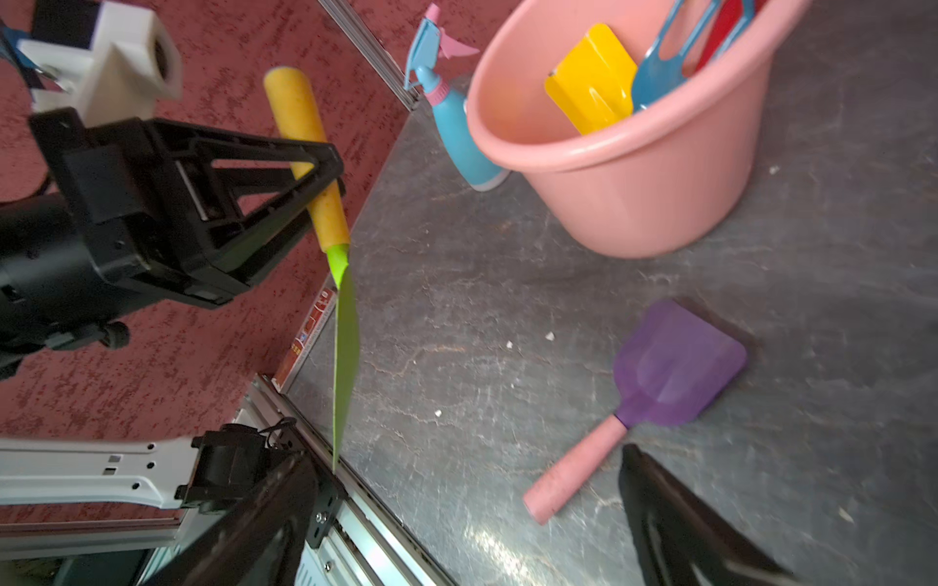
Tell me whether the yellow scoop seen at x=587, y=86 is left or right of the end effector.
[A] left
[B] right
[B] right
Is the purple spade seen at x=679, y=359 left or right of the gripper, and by how much?
[A] left by 172 millimeters
[B] right by 172 millimeters
[B] right by 172 millimeters
How far is the purple spade seen at x=679, y=359 beyond where the jaws currently end, along the gripper axis?
[A] 56 millimeters
[B] 150 millimeters
[C] 92 millimeters
[D] 34 millimeters
[B] 150 millimeters
What's the approach distance from the fingertips to the yellow scoop seen at x=587, y=86?
[A] 204 millimeters
[B] 308 millimeters
[C] 136 millimeters
[D] 90 millimeters
[B] 308 millimeters
Which way, up or down in the wrist camera picture, should the jaws move so they point straight at the yellow scoop seen at x=587, y=86?
[A] down
[B] up
[B] up
